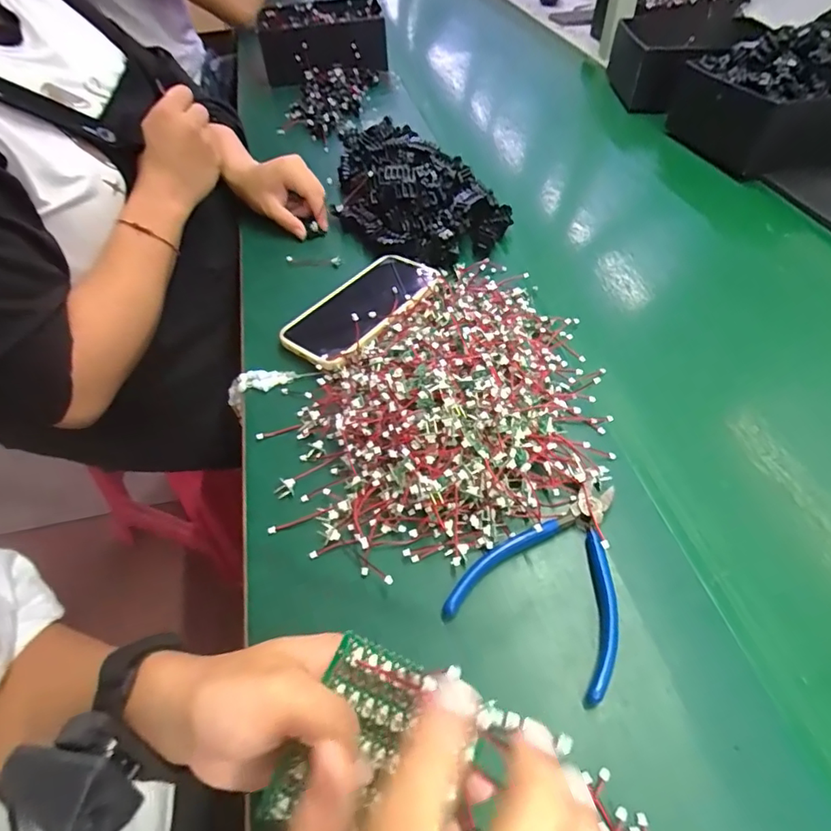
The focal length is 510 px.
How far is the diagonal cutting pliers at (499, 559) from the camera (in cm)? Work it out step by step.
Edge pixels: (586, 492), (586, 708)
Real span parallel to the image plane ≈ 14.4 cm
Span in pixels = 708 - 492 = 216 px
Distance from the camera = focal length * real span / span in pixels = 510 * 14.4 / 216 = 34.0 cm
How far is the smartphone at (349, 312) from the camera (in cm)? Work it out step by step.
Edge pixels: (297, 356), (420, 263)
Real span parallel to the image plane ≈ 15.4 cm
Span in pixels = sqrt((420 - 297)^2 + (356 - 263)^2) = 154 px
Distance from the camera = focal length * real span / span in pixels = 510 * 15.4 / 154 = 51.0 cm
